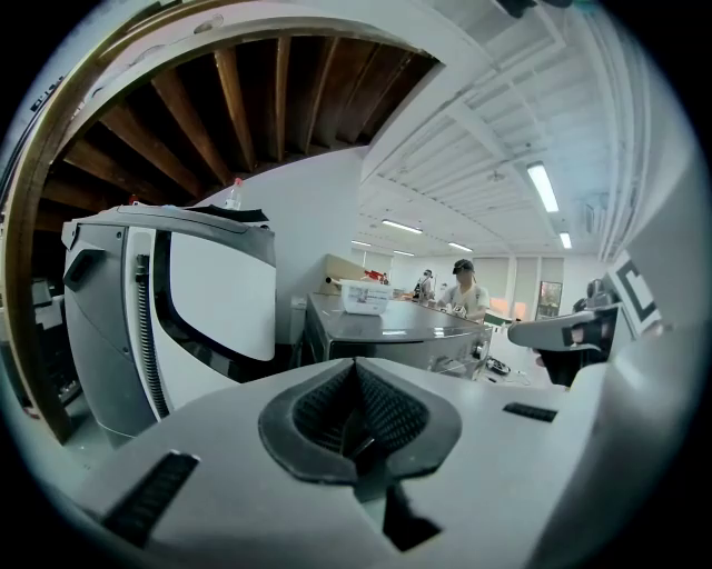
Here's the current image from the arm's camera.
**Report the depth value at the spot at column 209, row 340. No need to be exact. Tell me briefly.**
0.3 m from the camera.

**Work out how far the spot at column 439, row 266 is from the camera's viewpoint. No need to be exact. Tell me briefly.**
5.7 m, roughly.

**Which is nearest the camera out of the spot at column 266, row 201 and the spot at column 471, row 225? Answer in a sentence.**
The spot at column 266, row 201 is nearer the lens.

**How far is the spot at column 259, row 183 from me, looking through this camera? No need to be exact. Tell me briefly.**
1.3 m, roughly.

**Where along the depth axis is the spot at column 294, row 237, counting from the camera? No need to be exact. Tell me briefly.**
Roughly 1.5 m.

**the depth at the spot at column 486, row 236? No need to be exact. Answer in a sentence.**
That's 4.0 m.

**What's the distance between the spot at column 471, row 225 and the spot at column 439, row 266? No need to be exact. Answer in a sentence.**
I get 2.3 m.

